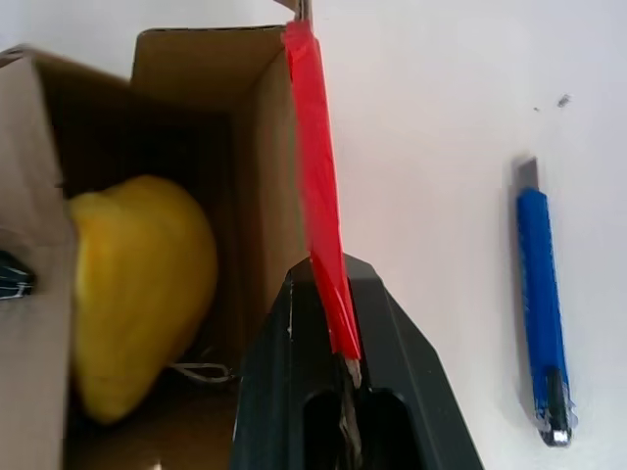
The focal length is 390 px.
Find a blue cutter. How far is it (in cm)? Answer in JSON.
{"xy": [543, 312], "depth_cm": 18.3}
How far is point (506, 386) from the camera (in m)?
0.188
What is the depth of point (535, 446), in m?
0.184
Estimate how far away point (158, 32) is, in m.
0.092
